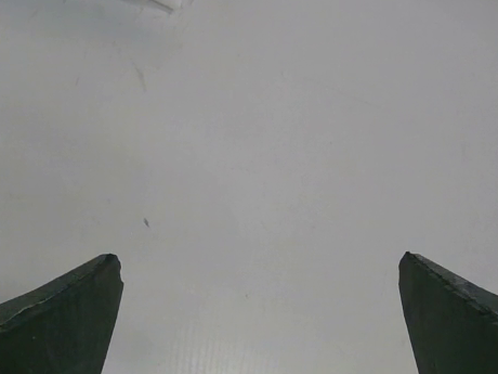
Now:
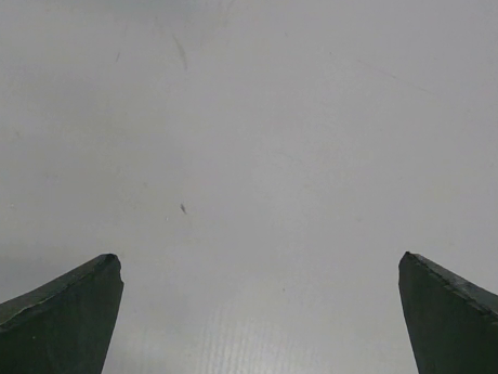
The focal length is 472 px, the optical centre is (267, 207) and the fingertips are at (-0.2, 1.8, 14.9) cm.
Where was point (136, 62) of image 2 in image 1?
[96, 85]
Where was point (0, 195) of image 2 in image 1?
out of view
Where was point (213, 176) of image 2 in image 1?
[175, 191]
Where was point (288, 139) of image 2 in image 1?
[247, 154]
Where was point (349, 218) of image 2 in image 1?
[311, 228]
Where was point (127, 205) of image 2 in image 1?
[91, 222]
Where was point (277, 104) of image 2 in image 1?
[234, 122]
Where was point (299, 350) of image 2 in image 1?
[264, 353]
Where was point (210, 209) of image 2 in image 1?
[173, 223]
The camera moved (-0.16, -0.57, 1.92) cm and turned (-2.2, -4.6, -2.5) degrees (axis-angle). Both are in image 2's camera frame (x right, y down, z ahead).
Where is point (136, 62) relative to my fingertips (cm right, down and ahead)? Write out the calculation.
Match in image 1: (96, 85)
Lens distortion: small
Without the rotation = (96, 85) rotated by (2.2, 4.6, 2.5) degrees = (142, 62)
Parallax in x = 142 - 136 = 6 px, too small to triangulate
Depth ≈ 33.6 cm
Right of the camera = (x - centre x) · depth / focal length = (136 - 267) · 33.6 / 472 = -9.3 cm
Down from the camera = (y - centre y) · depth / focal length = (62 - 207) · 33.6 / 472 = -10.3 cm
Offset = (right, down, depth) - fingertips = (-9.3, -10.3, 33.6) - (-0.2, 1.8, 14.9) = (-9.1, -12.1, 18.7) cm
Would the fingertips close on that exact spot? no
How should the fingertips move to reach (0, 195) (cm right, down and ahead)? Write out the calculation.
Match in image 1: out of view, so can't triangulate
Depth ≈ 28.3 cm
Right of the camera ≈ -16.2 cm
Down from the camera ≈ -0.7 cm
Offset = (right, down, depth) - fingertips = (-16.2, -0.7, 28.3) - (-0.2, 1.8, 14.9) = (-16.0, -2.5, 13.4) cm
Would the fingertips close on that exact spot? no
